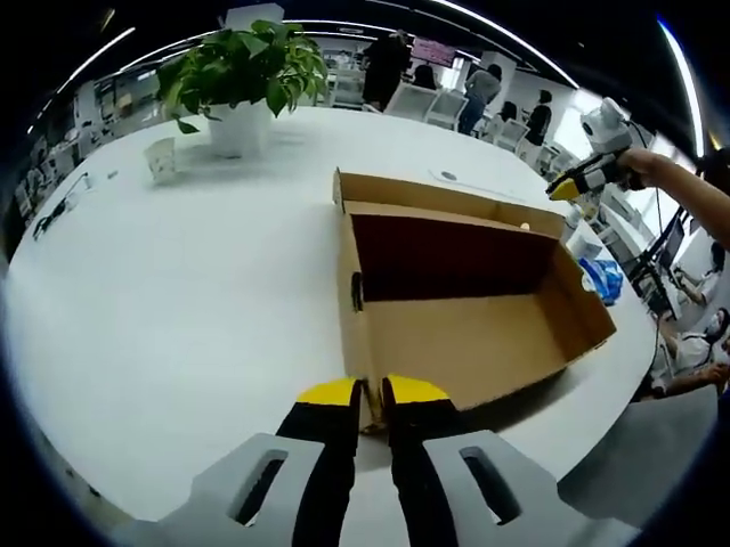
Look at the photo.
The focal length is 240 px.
[request] Work out how far the spot at pixel (226, 170) is from the camera's viewpoint. No need to be exact.
[reply] 37 cm
[request] the depth at the spot at pixel (361, 205)? No need to be exact.
[reply] 32 cm
[request] Report the depth value at the spot at pixel (414, 303). No need to be exact.
[reply] 25 cm
